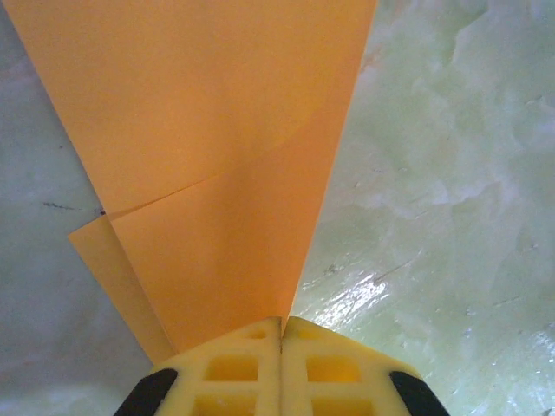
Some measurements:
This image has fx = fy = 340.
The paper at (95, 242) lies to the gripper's left.
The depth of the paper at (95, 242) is 8.5cm.
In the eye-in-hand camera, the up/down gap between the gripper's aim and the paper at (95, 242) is 2.3cm up.
